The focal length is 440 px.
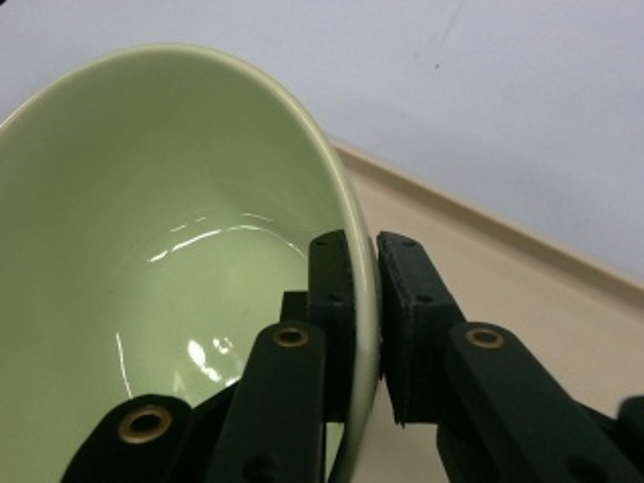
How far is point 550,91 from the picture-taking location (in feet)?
0.685

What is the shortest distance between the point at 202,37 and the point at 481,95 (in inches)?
7.38

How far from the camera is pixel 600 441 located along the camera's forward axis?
0.048 meters

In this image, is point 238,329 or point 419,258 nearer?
point 419,258

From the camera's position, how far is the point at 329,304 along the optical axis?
73 mm

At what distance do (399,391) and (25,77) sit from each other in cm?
37.0

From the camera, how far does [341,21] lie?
0.868 feet

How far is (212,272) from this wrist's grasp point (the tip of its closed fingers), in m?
0.060

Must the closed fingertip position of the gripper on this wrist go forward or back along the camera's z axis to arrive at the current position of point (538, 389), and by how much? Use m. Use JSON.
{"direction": "back", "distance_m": 0.055}

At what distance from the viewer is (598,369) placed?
0.155 m

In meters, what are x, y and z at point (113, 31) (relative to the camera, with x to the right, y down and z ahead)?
(-0.153, -0.155, 0.320)

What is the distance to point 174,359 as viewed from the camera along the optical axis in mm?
153

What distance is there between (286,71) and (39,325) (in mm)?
188

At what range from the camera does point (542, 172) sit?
0.632 feet

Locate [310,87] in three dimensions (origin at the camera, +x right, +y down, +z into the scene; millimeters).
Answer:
(-6, -87, 248)

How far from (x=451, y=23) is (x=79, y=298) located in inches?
9.04

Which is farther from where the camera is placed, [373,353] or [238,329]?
[238,329]

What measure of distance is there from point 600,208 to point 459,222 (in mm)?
57

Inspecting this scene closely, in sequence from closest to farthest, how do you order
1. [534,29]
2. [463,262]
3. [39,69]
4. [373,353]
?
[373,353] → [463,262] → [534,29] → [39,69]

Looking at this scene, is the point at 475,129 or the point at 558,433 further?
the point at 475,129

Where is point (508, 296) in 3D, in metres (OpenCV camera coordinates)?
(0.074, 0.022, 0.173)

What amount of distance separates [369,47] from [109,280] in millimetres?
189

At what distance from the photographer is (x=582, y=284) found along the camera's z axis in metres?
0.166

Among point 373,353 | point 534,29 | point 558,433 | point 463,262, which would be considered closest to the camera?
point 558,433

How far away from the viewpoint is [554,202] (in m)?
0.186

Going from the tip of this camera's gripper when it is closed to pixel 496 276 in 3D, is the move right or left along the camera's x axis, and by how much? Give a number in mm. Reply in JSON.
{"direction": "right", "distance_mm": 61}

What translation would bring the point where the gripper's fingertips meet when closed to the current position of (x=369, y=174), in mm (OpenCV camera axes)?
(13, -38, 96)
